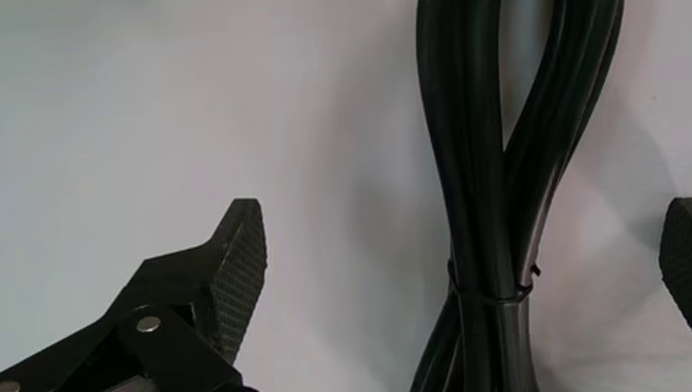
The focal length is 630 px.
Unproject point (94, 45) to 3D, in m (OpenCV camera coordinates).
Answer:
(-0.078, -0.048, 0.208)

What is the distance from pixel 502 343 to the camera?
150 mm

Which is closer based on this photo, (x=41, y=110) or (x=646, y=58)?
(x=646, y=58)

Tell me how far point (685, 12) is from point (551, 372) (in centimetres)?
10.8

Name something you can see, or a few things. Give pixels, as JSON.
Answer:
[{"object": "thick black cable", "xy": [519, 100]}]

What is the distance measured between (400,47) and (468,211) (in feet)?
0.167

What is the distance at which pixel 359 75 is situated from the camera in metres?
0.176

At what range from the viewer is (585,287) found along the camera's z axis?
0.170 m

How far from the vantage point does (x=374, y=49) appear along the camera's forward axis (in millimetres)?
171

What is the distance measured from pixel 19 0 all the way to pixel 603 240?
0.195m

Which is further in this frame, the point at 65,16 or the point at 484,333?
the point at 65,16

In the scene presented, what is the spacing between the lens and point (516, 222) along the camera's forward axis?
150 mm

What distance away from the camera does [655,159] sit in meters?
0.151

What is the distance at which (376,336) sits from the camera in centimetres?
20.2

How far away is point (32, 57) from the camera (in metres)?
0.219

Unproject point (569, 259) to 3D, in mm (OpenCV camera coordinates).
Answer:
(62, 18, 169)

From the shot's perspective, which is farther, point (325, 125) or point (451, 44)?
point (325, 125)
